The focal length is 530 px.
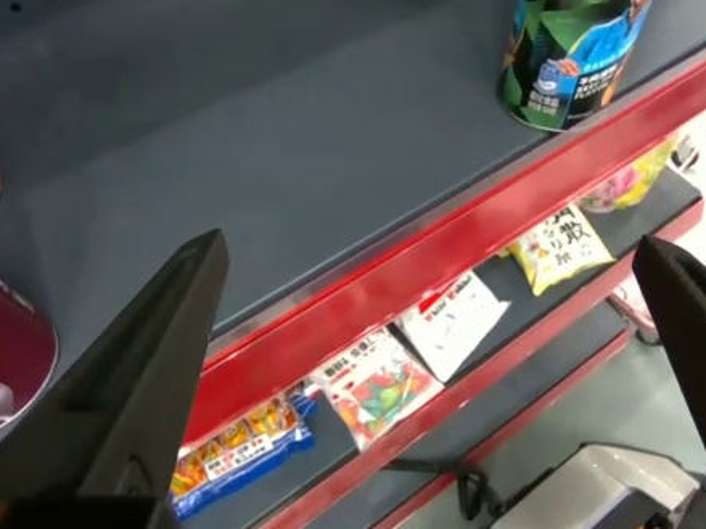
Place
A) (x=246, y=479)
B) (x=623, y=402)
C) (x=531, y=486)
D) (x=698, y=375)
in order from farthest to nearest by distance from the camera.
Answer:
(x=623, y=402) → (x=531, y=486) → (x=246, y=479) → (x=698, y=375)

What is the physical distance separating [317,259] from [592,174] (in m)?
0.177

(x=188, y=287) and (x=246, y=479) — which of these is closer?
(x=188, y=287)

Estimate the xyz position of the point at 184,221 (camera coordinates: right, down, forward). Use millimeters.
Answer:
(-88, -23, 285)

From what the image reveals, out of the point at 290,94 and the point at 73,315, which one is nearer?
the point at 73,315

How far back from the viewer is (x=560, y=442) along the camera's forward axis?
1.110 metres

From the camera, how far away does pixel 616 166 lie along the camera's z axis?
0.316m

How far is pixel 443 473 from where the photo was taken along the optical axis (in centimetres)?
101.7

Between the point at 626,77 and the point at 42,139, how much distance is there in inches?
13.89

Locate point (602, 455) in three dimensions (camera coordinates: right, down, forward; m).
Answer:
(0.434, 0.334, 0.877)

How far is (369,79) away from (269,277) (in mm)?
149

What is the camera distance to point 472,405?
3.457ft

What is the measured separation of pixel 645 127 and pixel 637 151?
0.015 metres

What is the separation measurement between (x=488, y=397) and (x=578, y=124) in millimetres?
856

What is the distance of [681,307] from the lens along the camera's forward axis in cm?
10.3

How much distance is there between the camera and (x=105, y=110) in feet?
1.098

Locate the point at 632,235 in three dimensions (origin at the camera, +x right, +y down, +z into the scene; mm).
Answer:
(410, -42, 740)

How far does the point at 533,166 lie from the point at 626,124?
0.239 ft

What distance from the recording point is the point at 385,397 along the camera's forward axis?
62.3 centimetres

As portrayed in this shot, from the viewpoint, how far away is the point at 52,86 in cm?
35.0

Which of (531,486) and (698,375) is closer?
(698,375)

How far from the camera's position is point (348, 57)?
0.343 metres

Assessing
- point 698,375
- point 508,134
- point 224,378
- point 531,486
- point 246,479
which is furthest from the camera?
point 531,486
